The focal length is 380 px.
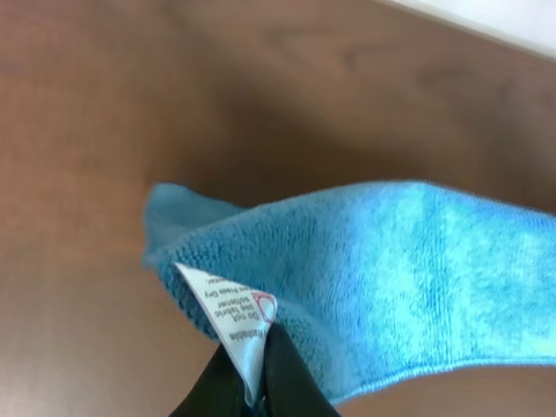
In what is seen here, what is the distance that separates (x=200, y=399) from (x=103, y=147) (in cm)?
29.0

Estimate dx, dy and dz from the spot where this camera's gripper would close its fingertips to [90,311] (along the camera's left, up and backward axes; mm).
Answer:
(135, -44, -180)

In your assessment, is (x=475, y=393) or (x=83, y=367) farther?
(x=475, y=393)

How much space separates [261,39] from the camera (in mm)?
385

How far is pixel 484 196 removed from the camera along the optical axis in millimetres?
467

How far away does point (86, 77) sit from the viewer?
30.8 cm

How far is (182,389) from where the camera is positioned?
290 mm

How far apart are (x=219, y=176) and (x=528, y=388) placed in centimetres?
41.3

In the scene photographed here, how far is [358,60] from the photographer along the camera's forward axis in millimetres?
431

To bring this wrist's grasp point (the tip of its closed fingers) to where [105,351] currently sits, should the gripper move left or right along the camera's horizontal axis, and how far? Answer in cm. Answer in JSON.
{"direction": "left", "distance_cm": 12.3}

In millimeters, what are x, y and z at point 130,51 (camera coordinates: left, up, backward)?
(133, 141, -328)

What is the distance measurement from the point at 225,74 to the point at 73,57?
0.439 feet

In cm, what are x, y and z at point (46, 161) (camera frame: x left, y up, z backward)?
(18.2, 3.7, -28.3)

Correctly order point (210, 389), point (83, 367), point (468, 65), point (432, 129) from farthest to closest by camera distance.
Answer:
point (468, 65), point (432, 129), point (83, 367), point (210, 389)

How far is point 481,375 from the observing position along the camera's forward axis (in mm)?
410

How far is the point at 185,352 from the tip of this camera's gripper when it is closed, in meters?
0.228

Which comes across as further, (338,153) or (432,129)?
(432,129)

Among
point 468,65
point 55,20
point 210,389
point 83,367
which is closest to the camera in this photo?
point 210,389

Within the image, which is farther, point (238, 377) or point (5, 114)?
point (5, 114)

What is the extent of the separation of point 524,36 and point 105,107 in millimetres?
578

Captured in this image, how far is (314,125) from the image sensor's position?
390mm

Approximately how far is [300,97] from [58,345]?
12.16 inches

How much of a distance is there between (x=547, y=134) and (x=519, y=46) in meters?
0.134

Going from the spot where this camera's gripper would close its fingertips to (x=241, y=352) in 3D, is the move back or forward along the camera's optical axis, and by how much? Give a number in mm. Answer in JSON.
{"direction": "back", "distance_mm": 22}

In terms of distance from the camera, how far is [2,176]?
26.9cm

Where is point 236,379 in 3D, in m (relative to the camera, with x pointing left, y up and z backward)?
(0.007, -0.030, -0.065)

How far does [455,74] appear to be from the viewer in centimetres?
49.0
